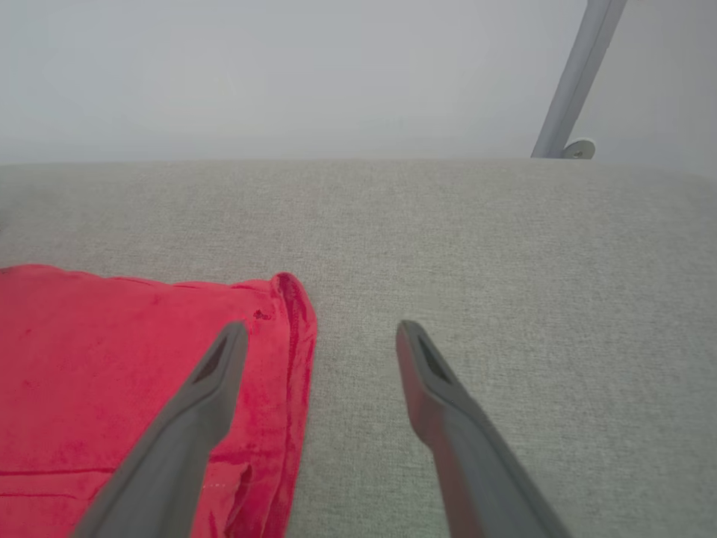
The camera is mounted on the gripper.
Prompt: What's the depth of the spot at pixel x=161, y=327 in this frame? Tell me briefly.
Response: 8.4 inches, roughly.

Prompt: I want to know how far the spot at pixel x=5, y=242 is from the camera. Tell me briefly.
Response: 10.9 inches, roughly.

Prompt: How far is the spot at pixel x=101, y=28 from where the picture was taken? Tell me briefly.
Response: Roughly 15.7 inches from the viewpoint.

